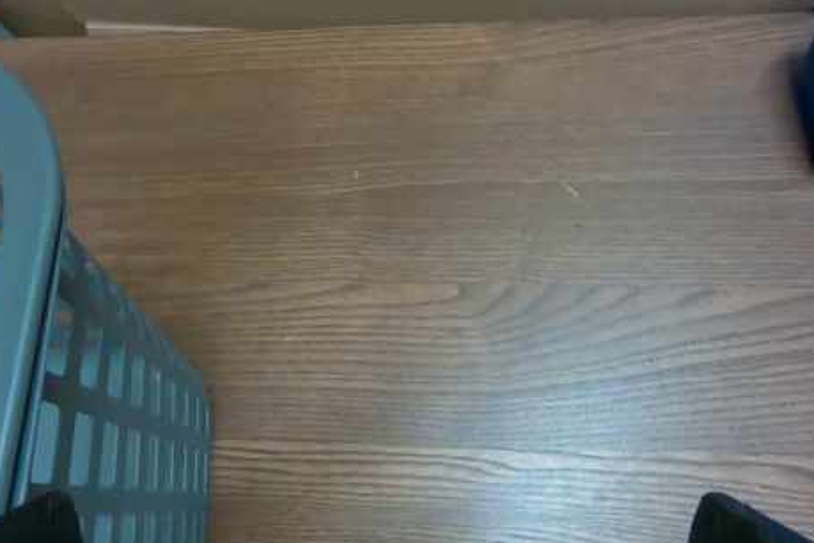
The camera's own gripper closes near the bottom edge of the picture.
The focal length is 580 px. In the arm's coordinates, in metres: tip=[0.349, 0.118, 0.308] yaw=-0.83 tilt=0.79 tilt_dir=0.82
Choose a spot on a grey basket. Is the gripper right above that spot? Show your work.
Grey basket: pixel (4, 389)
Where the gripper would land: (411, 522)
Offset right in the picture ≈ -0.099 m
Offset up in the picture ≈ 0.032 m
Picture right, in the arm's axes = (cos(yaw), sin(yaw)) = (cos(-0.83), sin(-0.83)) = (0.675, -0.738)
Picture up, in the arm's axes = (-sin(yaw), cos(yaw)) = (0.738, 0.675)
Move = offset right * picture right + offset up * picture up = -0.099 * (0.675, -0.738) + 0.032 * (0.738, 0.675) = (-0.043, 0.095) m
New position = tip + move = (0.349, 0.118) + (-0.043, 0.095) = (0.306, 0.213) m
Length of the move = sqrt((-0.043)^2 + 0.095^2) = 0.104 m
Lined up (within 0.02 m)? 0.104 >= 0.02, so no
